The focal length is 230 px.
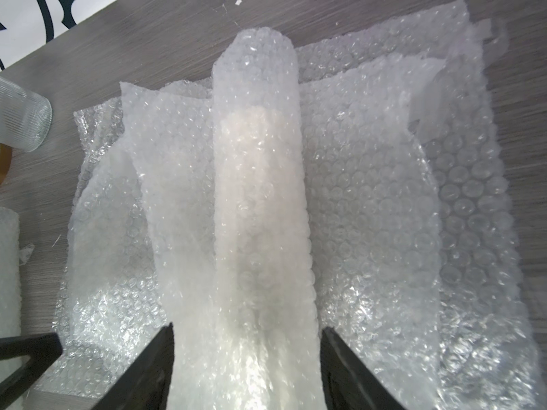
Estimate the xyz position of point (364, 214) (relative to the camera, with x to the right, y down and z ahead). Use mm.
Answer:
(63, 6, 168)

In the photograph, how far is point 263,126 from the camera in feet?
0.494

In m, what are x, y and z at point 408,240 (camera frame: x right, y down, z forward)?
(0.086, 0.022, 0.159)

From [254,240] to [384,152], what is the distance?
106 mm

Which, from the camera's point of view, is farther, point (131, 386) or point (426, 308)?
point (426, 308)

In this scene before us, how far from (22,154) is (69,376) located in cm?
33.9

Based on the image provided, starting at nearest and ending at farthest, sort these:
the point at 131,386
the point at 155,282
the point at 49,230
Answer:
1. the point at 131,386
2. the point at 155,282
3. the point at 49,230

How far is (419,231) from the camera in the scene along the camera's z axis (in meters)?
0.158

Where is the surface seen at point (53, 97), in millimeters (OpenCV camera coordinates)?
(-367, -168, 348)

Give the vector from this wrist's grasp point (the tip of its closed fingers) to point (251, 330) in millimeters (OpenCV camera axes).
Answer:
(-4, 16, 37)

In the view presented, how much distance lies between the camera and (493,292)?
14.8 cm

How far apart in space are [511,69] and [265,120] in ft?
0.534

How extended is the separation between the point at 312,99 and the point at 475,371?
0.195 metres

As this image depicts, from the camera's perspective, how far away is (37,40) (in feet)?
1.289

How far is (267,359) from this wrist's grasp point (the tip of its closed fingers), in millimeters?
45

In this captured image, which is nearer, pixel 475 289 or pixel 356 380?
pixel 356 380

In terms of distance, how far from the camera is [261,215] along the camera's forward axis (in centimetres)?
14.2

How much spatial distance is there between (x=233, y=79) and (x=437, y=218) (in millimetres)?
160

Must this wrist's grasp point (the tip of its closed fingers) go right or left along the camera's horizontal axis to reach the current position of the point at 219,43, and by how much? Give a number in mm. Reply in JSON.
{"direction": "left", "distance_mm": 52}

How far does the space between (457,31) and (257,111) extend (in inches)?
6.03

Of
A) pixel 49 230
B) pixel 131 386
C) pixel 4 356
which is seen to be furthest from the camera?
pixel 49 230

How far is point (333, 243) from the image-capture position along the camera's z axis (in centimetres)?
17.5

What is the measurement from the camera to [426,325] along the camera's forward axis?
0.150 meters

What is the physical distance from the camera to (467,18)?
0.178 m

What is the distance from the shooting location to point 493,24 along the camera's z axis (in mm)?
174

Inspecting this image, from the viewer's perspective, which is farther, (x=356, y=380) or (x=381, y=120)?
(x=381, y=120)

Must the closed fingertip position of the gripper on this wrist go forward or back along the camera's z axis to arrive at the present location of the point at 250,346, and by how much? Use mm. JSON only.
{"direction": "forward", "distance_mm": 36}
